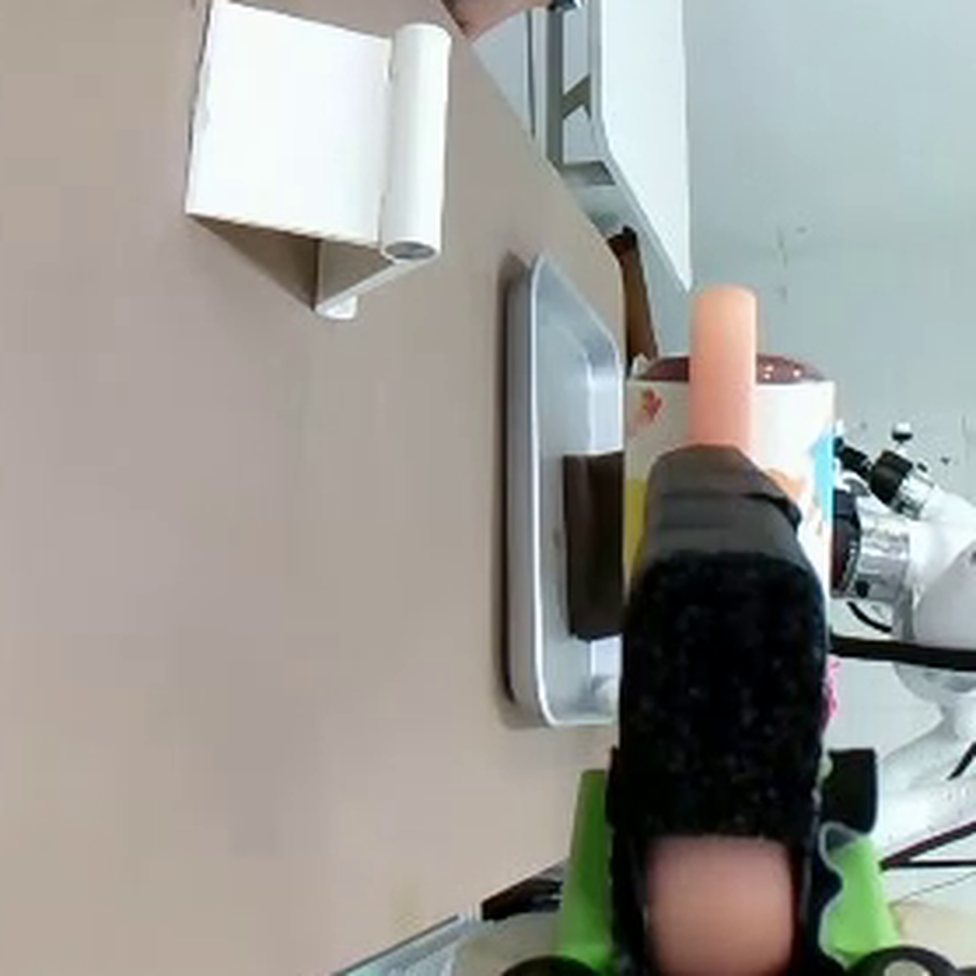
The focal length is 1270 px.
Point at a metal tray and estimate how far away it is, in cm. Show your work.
Position in the image: (543, 355)
Endpoints: (563, 278), (563, 722)
Apparent span = 722 - 278 = 444 px
Actual span ~ 33.7 cm
Distance from the camera = focal length * actual span / apparent span = 1270 * 33.7 / 444 = 96.4 cm
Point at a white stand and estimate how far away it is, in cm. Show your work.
Position in the image: (320, 120)
Endpoints: (190, 149), (444, 178)
Apparent span = sqrt((444 - 190)**2 + (178 - 149)**2) = 256 px
Actual span ~ 10.9 cm
Distance from the camera = focal length * actual span / apparent span = 1270 * 10.9 / 256 = 54.1 cm
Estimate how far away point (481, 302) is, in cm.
81.7
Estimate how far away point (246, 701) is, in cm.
51.4
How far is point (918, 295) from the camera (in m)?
3.913
